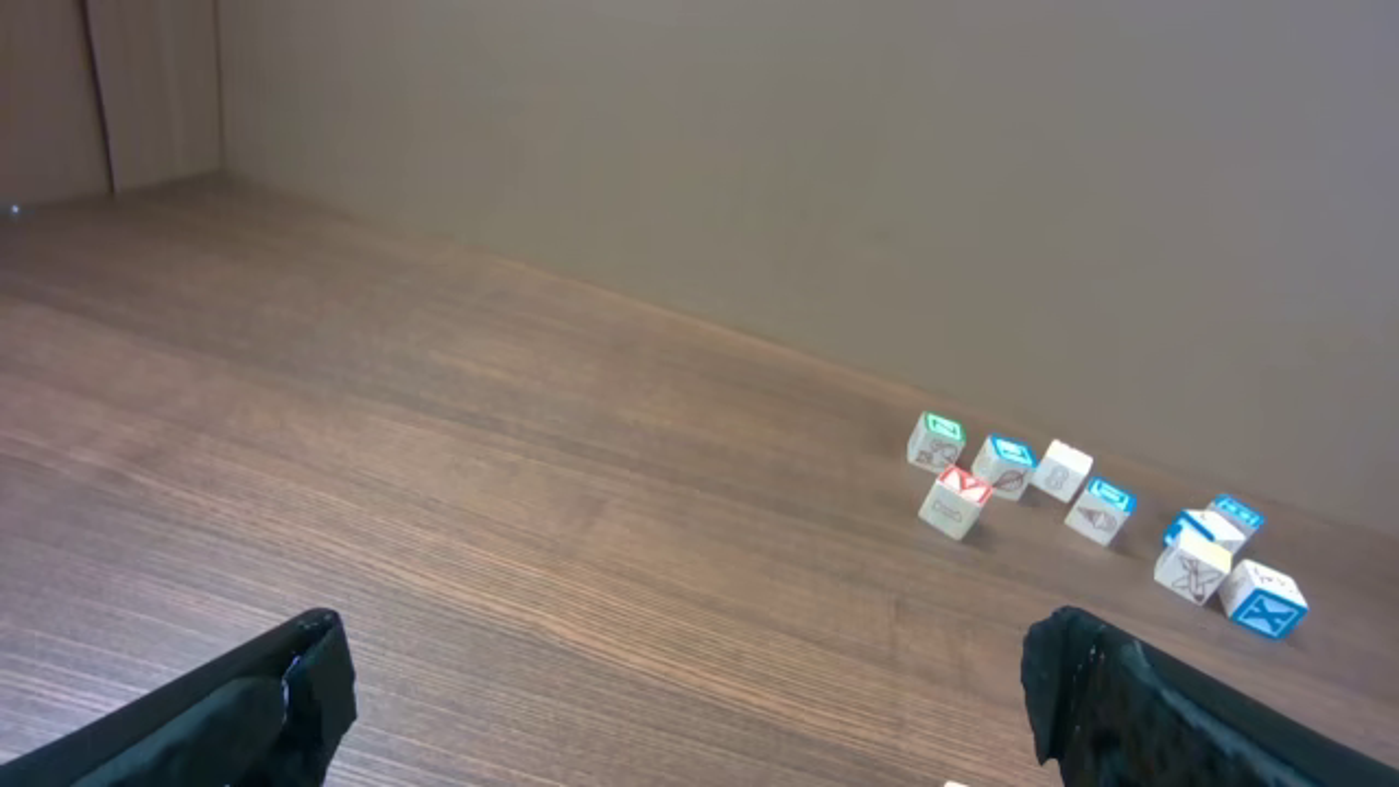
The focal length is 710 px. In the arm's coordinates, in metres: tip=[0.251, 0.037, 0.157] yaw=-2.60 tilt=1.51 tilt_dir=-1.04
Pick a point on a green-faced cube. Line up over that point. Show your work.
Green-faced cube: at (941, 436)
Where the gripper would land: below the picture
Offset right in the picture ≈ 0.208 m
Offset up in the picture ≈ 0.351 m
Picture right, in the arm's axes = (cos(yaw), sin(yaw)) = (cos(-2.60), sin(-2.60)) = (-0.857, -0.516)
Picture up, in the arm's axes = (-sin(yaw), cos(yaw)) = (0.516, -0.857)
Move = offset right * picture right + offset up * picture up = 0.208 * (-0.857, -0.516) + 0.351 * (0.516, -0.857) = (0.003, -0.408) m
Goal = tip + move = (0.251, 0.037) + (0.003, -0.408) = (0.254, -0.371) m
Distance to move = sqrt(0.003^2 + (-0.408)^2) = 0.408 m
Already lined up (within 0.02 m)? 0.408 >= 0.02, so no
